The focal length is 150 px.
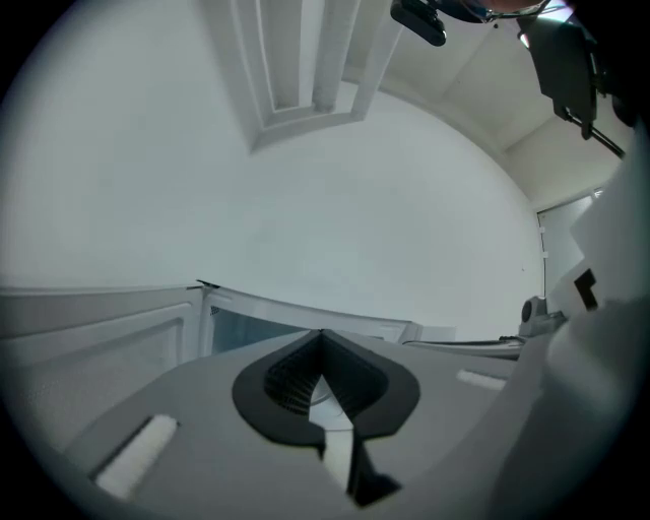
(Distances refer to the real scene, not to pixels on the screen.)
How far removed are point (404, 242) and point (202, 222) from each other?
80.2cm

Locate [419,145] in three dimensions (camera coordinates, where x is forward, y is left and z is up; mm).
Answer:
(759, -623, 719)

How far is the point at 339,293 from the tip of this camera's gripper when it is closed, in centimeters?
47.8

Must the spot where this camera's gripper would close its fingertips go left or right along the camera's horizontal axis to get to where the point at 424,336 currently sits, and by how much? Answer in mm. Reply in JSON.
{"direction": "right", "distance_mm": 152}

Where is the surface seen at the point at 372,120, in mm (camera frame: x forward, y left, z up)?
(742, -307, 855)

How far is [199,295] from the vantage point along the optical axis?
0.558 feet

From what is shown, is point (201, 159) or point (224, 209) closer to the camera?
point (201, 159)

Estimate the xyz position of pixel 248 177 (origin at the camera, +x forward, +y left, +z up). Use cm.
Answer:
(59.8, 33.1, 35.7)

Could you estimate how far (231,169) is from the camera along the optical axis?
1.680 feet

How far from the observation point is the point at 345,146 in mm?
681

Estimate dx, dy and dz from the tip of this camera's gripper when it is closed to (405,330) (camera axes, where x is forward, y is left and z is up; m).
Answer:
(0.119, -0.133, -0.072)

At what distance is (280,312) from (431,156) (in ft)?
3.87

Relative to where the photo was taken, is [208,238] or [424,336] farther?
[208,238]

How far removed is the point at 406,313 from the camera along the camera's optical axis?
60.0 cm

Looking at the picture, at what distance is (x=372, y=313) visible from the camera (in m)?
0.58

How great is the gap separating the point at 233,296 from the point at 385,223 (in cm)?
63.5

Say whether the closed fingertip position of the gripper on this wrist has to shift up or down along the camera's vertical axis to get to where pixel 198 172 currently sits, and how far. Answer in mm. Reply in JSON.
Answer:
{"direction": "up", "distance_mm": 310}

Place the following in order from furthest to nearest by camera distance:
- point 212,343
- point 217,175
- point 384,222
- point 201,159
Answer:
point 384,222 → point 217,175 → point 201,159 → point 212,343

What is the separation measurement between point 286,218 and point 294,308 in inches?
18.03

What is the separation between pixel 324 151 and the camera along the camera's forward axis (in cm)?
66.1

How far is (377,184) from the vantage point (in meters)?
0.67

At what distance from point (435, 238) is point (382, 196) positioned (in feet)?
1.13

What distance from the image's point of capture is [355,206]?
25.05 inches

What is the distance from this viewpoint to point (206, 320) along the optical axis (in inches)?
7.29

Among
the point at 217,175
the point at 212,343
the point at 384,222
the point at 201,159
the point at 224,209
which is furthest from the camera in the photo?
the point at 384,222

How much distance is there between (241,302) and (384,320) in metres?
0.22

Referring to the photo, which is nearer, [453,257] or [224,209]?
[224,209]
